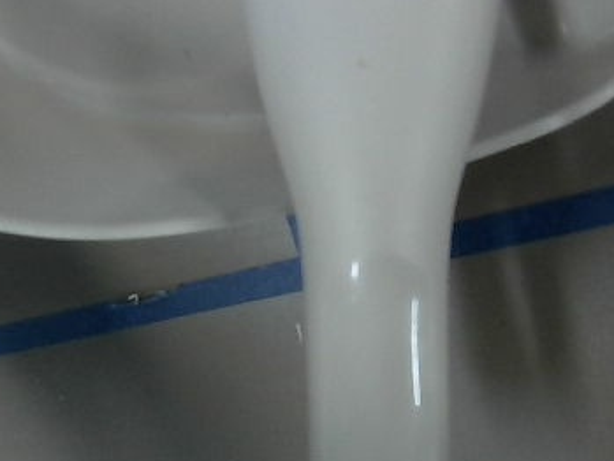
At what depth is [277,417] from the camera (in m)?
0.240

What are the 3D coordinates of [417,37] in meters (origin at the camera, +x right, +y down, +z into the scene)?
(0.015, -0.026, 0.113)

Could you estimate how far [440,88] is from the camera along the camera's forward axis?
11.5 cm

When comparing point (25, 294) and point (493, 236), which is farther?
point (25, 294)

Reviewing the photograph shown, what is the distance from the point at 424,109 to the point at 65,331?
16.3 cm

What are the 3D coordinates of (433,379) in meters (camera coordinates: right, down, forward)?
(0.019, 0.022, 0.121)

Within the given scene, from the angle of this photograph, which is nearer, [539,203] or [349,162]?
[349,162]

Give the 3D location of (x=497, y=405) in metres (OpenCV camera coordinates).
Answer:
(0.052, 0.048, 0.222)

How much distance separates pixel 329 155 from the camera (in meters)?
0.117

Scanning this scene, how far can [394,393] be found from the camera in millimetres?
119

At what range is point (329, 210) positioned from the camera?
0.119 meters

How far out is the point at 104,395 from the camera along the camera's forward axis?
250mm

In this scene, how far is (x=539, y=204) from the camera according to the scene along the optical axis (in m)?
0.199

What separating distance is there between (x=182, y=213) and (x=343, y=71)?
71 millimetres

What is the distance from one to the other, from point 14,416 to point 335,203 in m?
0.185

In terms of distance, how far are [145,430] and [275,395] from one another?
0.152 feet

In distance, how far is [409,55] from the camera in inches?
4.47

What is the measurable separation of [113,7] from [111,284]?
78 mm

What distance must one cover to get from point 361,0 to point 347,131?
0.057ft

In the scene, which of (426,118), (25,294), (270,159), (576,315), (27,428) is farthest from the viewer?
(27,428)

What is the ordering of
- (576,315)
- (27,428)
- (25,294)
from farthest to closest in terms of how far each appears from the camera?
(27,428)
(25,294)
(576,315)

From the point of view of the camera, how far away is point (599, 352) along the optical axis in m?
0.210
